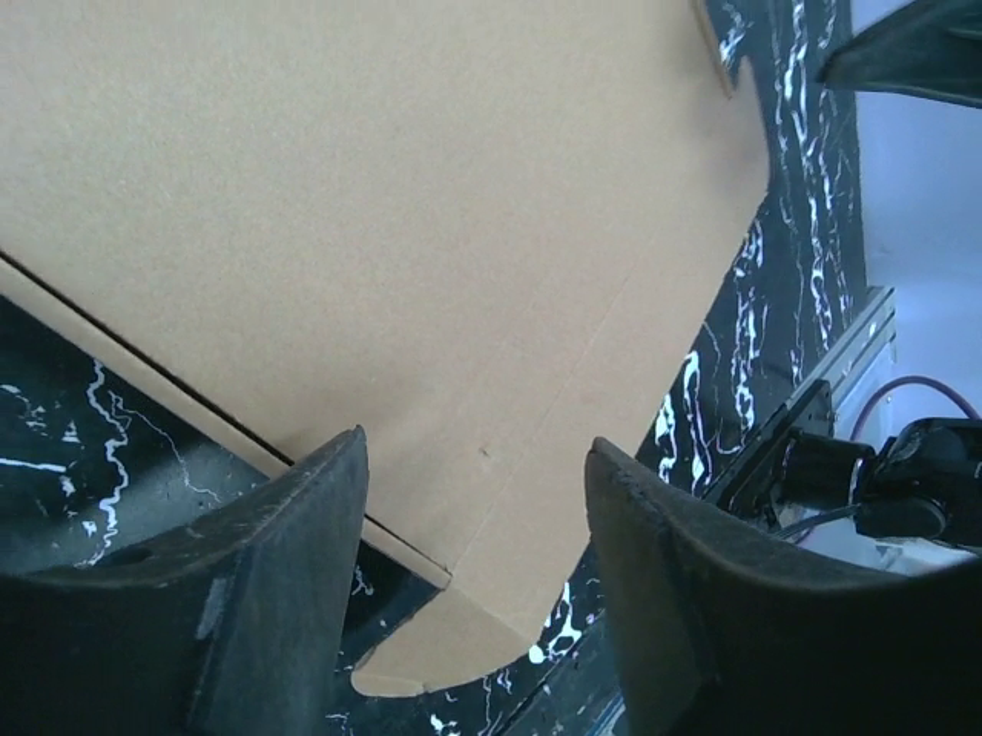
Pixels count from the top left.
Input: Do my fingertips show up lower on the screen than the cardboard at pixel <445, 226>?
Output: Yes
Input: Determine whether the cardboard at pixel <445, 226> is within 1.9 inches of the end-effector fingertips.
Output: No
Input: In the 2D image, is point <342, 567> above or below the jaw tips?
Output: Below
